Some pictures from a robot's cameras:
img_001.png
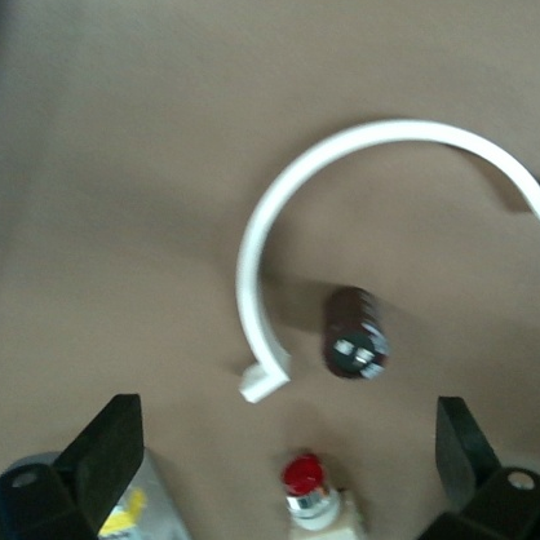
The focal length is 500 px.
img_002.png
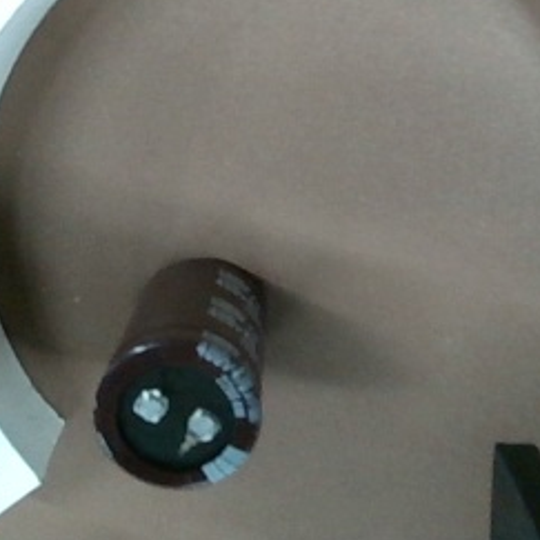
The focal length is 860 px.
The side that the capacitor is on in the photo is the left.
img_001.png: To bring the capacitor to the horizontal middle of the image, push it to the left.
